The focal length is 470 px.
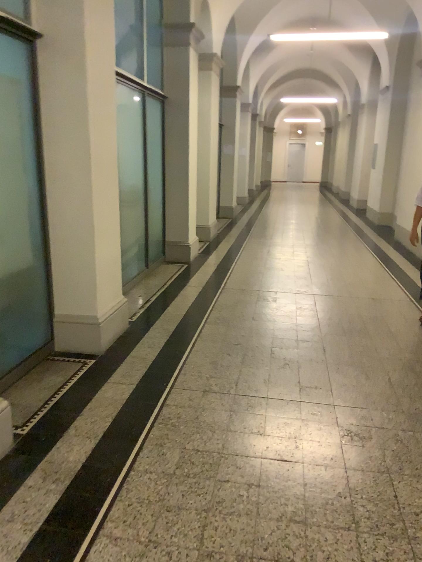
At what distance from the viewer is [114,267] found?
374 centimetres

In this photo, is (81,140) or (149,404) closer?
(149,404)

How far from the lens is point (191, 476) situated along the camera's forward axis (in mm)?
2166

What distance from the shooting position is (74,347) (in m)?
3.49

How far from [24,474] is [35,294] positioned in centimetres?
139

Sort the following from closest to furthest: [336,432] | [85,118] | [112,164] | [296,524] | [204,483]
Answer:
1. [296,524]
2. [204,483]
3. [336,432]
4. [85,118]
5. [112,164]

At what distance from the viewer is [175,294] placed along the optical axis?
16.1 ft

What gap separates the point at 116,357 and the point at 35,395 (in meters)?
0.74

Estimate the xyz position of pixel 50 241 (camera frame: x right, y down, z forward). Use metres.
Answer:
(-1.16, -0.24, 3.39)

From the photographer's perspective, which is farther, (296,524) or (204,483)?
(204,483)

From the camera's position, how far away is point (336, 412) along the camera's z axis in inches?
108

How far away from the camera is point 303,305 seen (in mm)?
4738

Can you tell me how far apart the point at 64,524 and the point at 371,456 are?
1.48m

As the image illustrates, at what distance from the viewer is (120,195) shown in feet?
12.2

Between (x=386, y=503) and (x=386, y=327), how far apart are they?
2.35 metres

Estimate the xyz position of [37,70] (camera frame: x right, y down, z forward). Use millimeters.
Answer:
(-1143, -1355, 3088)

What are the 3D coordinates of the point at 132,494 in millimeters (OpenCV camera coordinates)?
(-342, 959, 2041)

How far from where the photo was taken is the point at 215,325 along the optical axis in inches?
162

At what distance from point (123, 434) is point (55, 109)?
2152 mm

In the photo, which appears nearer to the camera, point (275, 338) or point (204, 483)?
point (204, 483)

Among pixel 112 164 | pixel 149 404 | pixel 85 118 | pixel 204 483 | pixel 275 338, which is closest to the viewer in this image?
pixel 204 483

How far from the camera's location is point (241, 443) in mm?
2430

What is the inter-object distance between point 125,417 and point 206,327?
60.4 inches
